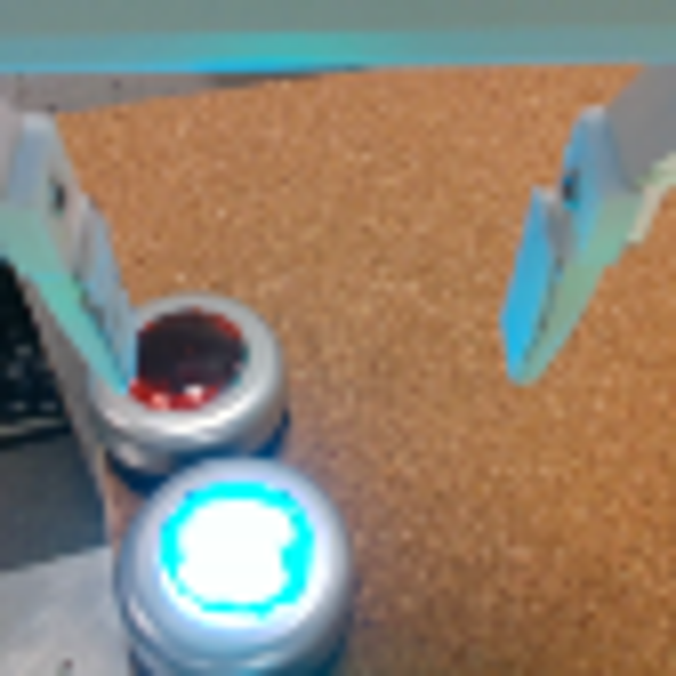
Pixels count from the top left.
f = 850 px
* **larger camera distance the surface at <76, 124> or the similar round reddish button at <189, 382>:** The surface at <76, 124>.
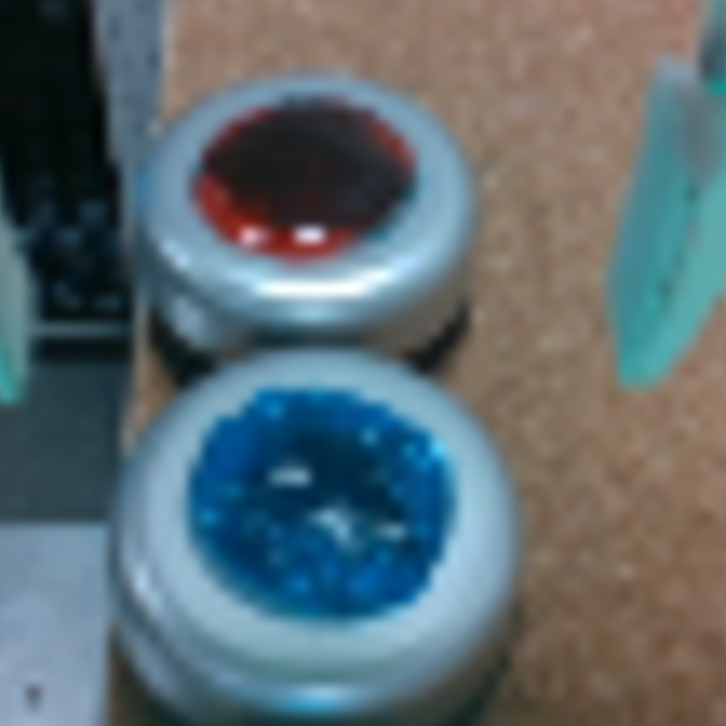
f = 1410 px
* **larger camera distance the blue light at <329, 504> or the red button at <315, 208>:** The red button.
